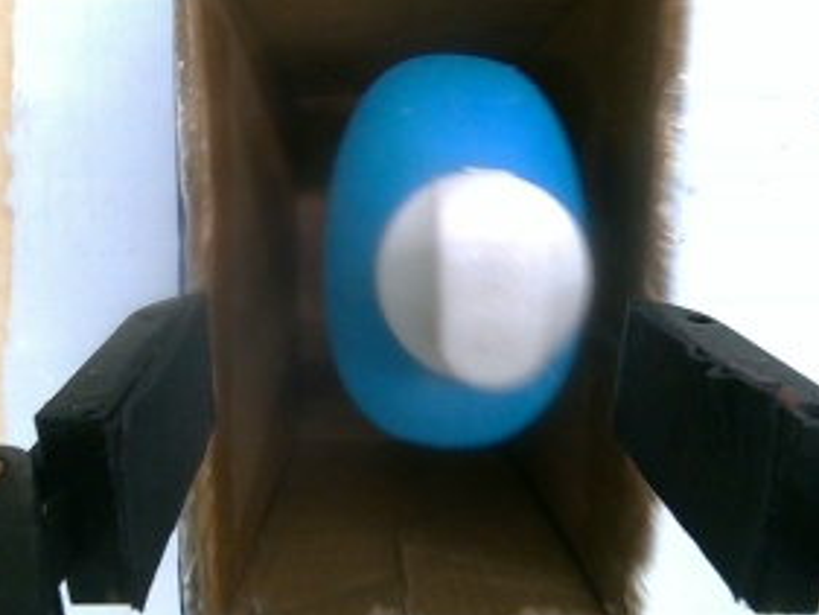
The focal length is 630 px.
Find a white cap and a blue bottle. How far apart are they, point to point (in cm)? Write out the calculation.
White cap: pixel (482, 295), depth: about 9.7 cm
Blue bottle: pixel (389, 150), depth: about 12.4 cm
Gap across the image: about 3.1 cm
Depth gap = 12.4 - 9.7 = 2.7 cm
Straight-line distance = sqrt(gap across the image^2 + depth gap^2) = sqrt(3.1^2 + 2.7^2) = 4.1 cm
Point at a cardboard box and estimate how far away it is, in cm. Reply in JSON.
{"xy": [234, 383], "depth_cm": 15.0}
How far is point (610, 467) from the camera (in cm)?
13.9
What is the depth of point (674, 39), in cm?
12.3
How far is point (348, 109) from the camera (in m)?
0.283
